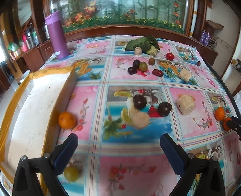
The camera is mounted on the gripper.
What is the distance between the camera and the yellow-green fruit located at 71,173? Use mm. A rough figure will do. 93 millimetres
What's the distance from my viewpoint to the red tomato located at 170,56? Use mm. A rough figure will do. 305 millimetres
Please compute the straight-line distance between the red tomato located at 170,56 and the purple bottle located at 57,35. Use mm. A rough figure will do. 439 millimetres
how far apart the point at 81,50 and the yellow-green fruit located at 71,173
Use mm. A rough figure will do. 438 millimetres
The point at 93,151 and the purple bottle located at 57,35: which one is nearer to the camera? the point at 93,151
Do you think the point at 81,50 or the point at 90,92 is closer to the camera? the point at 90,92
